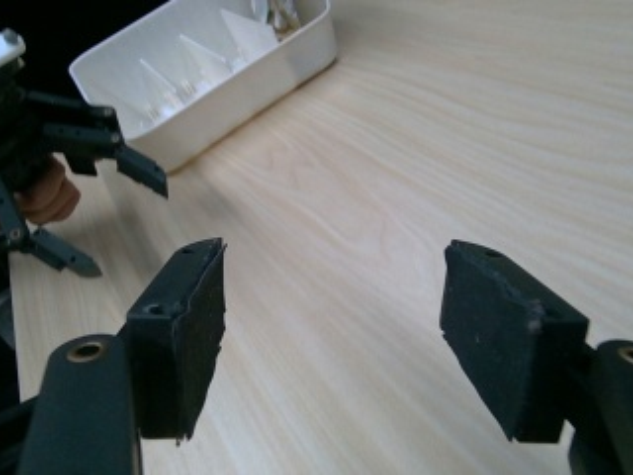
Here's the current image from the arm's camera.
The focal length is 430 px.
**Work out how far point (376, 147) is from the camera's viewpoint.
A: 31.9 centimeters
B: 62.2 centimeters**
A

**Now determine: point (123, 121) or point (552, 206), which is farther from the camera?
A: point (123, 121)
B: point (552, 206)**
A

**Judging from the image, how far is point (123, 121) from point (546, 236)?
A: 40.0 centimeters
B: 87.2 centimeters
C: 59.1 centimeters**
A

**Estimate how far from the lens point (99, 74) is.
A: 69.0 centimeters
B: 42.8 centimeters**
B

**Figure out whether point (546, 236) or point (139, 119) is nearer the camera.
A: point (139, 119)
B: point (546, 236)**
B

